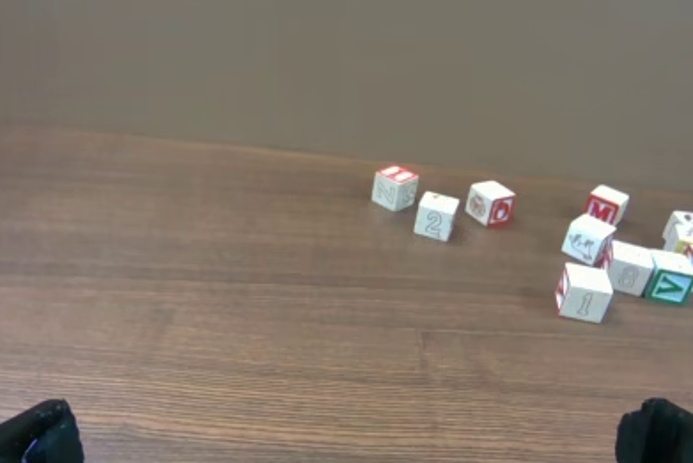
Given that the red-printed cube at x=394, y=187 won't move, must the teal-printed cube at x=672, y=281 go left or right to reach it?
Left.

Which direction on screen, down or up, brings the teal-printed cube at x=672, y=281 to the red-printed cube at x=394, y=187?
Up.

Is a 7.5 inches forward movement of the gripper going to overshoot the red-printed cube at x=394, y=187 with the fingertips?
No.

